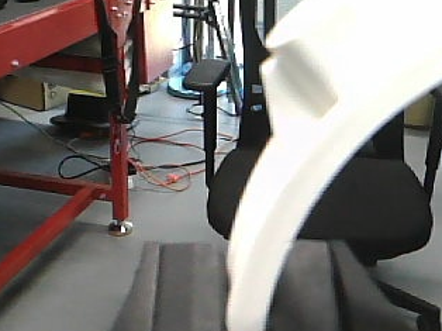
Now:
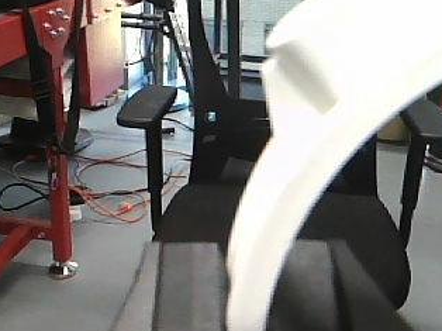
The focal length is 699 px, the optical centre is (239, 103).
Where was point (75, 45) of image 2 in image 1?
[134, 29]
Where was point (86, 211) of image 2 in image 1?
[138, 181]
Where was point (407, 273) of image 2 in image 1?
[429, 220]
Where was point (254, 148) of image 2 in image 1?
hidden
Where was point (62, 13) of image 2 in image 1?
out of view
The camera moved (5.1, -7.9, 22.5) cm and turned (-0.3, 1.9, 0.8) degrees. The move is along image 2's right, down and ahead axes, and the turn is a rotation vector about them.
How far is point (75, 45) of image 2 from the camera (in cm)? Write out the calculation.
Match in image 1: (134, 29)
Lens distortion: small
Without the rotation = (134, 29) rotated by (0.3, -1.9, -0.8) degrees = (109, 27)
Disparity in x = 109 − 75 = 34 px
Pixels from centre = 109 − 239 = -130 px
Depth = (focal length × move right − pixels from centre × move ahead) / disparity = (699 × 5.1 − (-130) × 22.5) / 34 = (3564.9 − (-2925)) / 34 = 6489.9 / 34 = 190.9 cm
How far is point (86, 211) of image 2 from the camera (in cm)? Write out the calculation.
Match in image 1: (138, 181)
Lens distortion: small
Without the rotation = (138, 181) rotated by (0.3, -1.9, -0.8) degrees = (115, 179)
Disparity in y = 179 − 211 = -32 px
Pixels from centre = 179 − 103 = 76 px
Depth = (focal length × move down − pixels from centre × move ahead) / disparity = (699 × (-7.9) − 76 × 22.5) / (-32) = (-5522.1 − 1710) / (-32) = -7232.1 / (-32) = 226.0 cm
